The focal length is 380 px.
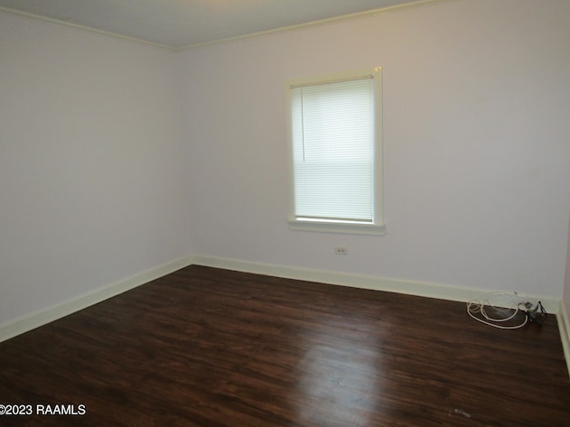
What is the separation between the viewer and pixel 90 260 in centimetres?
384

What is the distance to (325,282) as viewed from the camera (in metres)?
4.22

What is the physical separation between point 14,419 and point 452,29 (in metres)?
4.20

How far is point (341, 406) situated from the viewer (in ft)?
7.31

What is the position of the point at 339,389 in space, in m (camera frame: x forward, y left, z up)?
(2.39, -0.34, -1.10)

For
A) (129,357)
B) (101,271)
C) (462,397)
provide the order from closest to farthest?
(462,397), (129,357), (101,271)

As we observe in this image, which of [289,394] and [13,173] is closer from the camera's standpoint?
[289,394]

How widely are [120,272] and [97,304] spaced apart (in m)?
0.43

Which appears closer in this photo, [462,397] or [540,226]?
[462,397]

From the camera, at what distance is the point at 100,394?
7.91 feet

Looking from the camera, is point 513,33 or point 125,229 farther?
point 125,229

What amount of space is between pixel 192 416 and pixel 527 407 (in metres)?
1.91

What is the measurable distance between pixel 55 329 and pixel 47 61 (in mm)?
2362

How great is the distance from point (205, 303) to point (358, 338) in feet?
5.22

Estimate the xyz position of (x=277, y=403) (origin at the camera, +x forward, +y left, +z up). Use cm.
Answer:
(227, 4, -114)

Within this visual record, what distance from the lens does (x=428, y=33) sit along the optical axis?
3.32 meters

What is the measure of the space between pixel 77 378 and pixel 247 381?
1175mm

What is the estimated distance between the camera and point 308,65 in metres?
3.89

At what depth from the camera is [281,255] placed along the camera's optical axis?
14.6 feet

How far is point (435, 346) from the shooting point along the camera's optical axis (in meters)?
2.83

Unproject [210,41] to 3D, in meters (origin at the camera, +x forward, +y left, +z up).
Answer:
(4.31, 0.84, 1.96)

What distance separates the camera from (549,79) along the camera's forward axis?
2986 millimetres

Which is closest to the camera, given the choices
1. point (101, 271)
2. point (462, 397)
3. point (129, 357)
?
point (462, 397)
